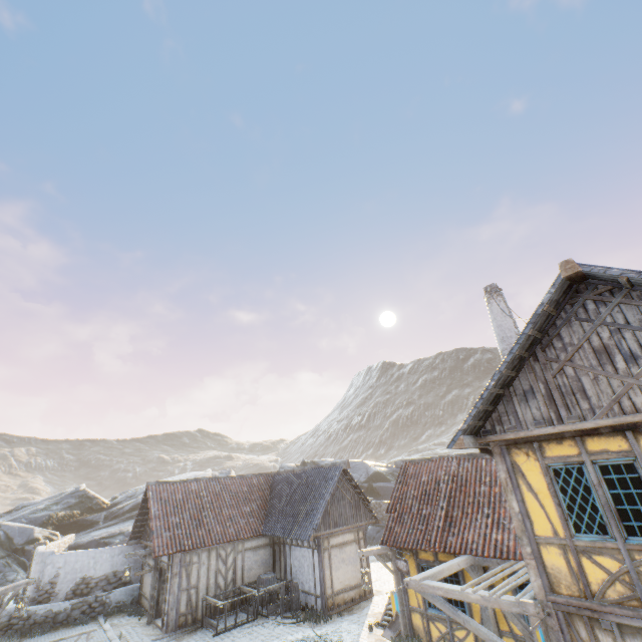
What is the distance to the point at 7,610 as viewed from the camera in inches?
602

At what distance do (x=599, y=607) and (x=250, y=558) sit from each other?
1581cm

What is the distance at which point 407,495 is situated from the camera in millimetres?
13484

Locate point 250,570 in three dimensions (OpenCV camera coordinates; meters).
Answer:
(-3.64, 12.83, 16.52)

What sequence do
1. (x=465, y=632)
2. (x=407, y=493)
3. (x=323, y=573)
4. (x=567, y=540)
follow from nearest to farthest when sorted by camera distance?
(x=567, y=540)
(x=465, y=632)
(x=407, y=493)
(x=323, y=573)

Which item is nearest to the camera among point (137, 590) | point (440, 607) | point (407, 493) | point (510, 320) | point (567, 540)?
point (567, 540)

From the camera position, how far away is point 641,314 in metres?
5.87

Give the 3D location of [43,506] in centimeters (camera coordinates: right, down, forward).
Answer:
(-2456, 1639, 2842)

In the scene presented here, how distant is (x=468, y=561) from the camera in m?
9.68

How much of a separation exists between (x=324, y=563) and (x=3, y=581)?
21.9 metres

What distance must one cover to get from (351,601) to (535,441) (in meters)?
13.5

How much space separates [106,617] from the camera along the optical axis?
53.8ft

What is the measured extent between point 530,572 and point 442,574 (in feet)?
10.00

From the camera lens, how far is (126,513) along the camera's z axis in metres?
30.1

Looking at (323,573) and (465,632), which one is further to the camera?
(323,573)

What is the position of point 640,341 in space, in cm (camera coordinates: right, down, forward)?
(578, 37, 580)

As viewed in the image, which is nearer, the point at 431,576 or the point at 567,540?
the point at 567,540

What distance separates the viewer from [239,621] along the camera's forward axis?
14.0 meters

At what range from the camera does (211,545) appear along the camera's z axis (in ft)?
51.7

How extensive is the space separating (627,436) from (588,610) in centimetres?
320

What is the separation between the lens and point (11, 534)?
2327 centimetres

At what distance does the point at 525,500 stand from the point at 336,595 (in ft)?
39.9

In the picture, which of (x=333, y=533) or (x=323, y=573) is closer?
(x=323, y=573)
